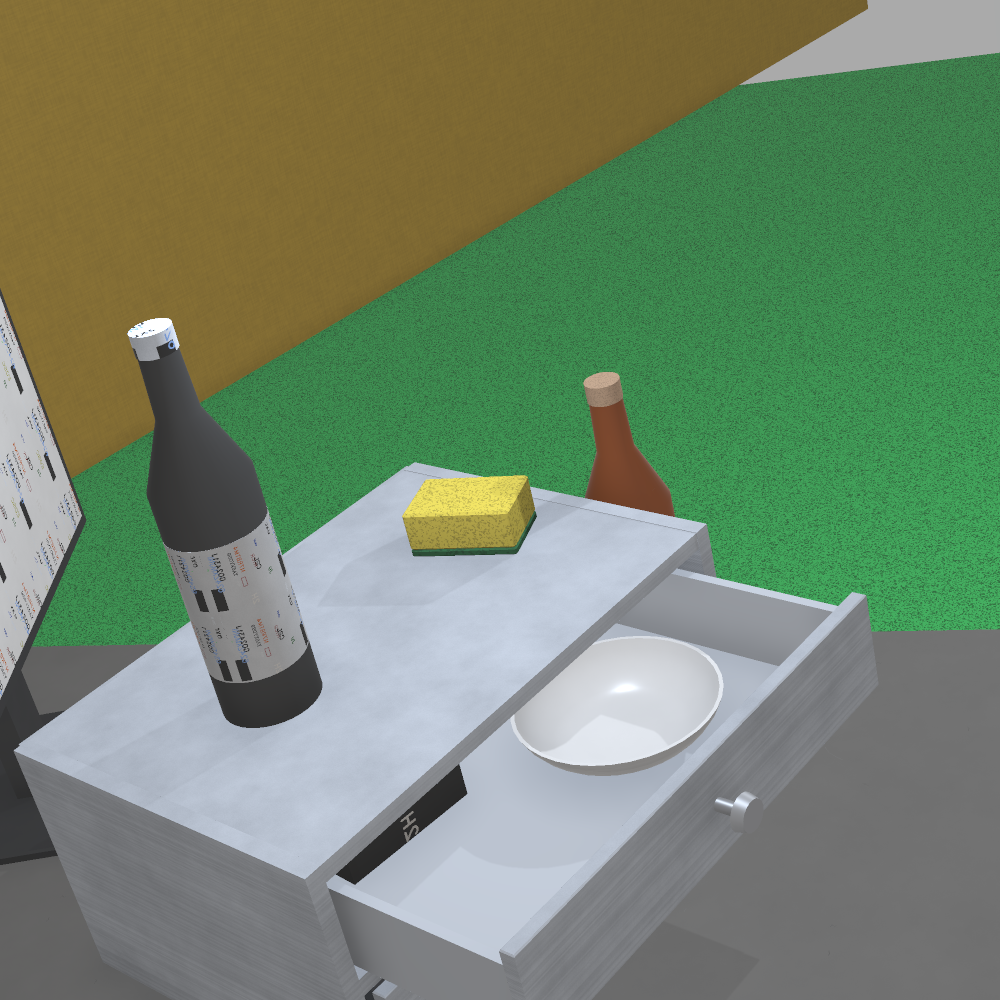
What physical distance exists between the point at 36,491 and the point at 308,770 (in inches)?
24.48

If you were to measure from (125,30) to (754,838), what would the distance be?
3139 millimetres

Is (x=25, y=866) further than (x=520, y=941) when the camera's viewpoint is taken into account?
Yes

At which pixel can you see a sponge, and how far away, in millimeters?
(470, 516), 1422 millimeters

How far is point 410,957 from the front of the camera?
114.1cm

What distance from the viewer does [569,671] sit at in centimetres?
139.5

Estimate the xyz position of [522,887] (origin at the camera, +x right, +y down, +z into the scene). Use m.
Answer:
(0.015, 0.265, 1.226)

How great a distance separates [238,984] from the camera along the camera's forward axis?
4.199 ft

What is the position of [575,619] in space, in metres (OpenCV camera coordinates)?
(0.056, 0.088, 1.327)

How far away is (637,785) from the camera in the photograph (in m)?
1.296

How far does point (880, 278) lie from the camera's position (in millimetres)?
4175

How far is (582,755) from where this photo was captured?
1.334 metres

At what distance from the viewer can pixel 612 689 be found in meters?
1.392

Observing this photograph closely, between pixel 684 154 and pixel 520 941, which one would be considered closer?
pixel 520 941

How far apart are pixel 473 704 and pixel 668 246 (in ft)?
11.473

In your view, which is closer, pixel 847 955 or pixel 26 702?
pixel 847 955

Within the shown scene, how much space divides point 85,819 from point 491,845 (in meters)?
0.299

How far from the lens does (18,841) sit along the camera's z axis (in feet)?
5.198
